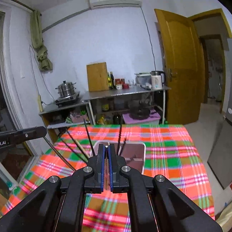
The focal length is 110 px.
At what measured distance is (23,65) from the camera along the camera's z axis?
92.2 centimetres

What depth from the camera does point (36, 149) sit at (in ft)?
3.872

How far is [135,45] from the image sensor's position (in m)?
1.485

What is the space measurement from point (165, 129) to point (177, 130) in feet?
0.247

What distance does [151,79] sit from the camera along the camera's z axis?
4.515ft

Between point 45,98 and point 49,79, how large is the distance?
358 mm

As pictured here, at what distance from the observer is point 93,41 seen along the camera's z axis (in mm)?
1408

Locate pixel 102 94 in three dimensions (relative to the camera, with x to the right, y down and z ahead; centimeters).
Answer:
(-18.0, -29.4, 144.9)

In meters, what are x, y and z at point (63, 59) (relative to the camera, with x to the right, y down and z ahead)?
(-0.817, -0.919, 1.464)

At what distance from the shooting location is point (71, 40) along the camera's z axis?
1348mm

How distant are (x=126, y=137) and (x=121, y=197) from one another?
12.92 inches

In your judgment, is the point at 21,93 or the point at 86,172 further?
the point at 21,93

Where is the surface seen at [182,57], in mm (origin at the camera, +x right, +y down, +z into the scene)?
(1025, -890, 1273)

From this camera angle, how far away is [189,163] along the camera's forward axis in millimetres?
329

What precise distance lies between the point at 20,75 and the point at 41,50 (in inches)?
24.96

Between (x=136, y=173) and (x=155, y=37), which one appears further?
(x=155, y=37)

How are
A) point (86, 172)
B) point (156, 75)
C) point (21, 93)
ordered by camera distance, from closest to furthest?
point (86, 172)
point (21, 93)
point (156, 75)

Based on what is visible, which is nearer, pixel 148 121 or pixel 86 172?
pixel 86 172

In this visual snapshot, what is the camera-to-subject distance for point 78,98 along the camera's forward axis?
4.887 ft

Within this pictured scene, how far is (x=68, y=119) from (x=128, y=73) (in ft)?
3.766

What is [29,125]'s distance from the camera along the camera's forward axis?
106.1 centimetres

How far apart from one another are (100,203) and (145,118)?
1.345 m

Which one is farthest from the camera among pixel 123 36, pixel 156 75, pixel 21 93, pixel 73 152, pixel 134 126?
pixel 123 36
